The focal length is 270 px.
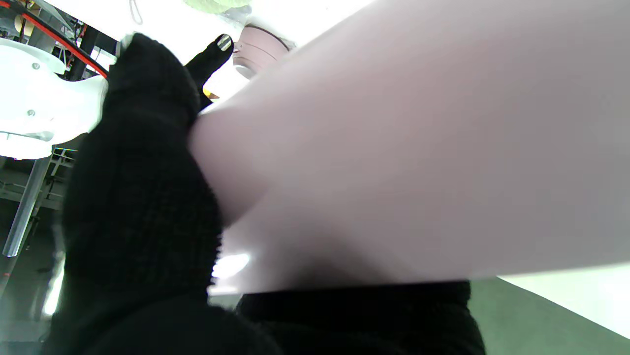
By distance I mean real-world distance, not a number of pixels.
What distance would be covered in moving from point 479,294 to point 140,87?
59.4cm

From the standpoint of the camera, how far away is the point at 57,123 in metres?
0.285

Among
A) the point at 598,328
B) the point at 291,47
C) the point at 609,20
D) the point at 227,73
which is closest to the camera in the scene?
the point at 609,20

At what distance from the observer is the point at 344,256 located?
6.9 centimetres

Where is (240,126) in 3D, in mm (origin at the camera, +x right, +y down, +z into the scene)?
(-17, -15, 65)

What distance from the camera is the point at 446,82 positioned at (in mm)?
52

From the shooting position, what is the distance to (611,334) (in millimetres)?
375

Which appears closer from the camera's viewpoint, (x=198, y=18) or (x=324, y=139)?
(x=324, y=139)

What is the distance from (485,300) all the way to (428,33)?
57.0 cm

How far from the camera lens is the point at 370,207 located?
2.44 inches

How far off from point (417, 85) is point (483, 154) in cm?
1.9

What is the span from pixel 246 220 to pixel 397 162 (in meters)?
0.040

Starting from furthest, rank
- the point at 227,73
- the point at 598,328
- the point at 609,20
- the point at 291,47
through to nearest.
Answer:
the point at 227,73 → the point at 598,328 → the point at 291,47 → the point at 609,20

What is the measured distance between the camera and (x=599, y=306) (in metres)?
0.386

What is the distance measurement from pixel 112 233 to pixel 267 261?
3.7cm

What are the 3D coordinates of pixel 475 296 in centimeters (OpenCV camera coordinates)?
(30.6, 19.9, 49.3)

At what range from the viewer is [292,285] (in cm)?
7.7

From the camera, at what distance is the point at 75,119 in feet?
0.966

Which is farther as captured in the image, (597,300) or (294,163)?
(597,300)

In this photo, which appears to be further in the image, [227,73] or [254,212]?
[227,73]

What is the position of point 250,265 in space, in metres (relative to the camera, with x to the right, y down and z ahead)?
(-0.017, 0.022, 0.076)

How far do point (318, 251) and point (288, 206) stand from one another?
1.5 cm

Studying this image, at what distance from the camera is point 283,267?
0.074 meters
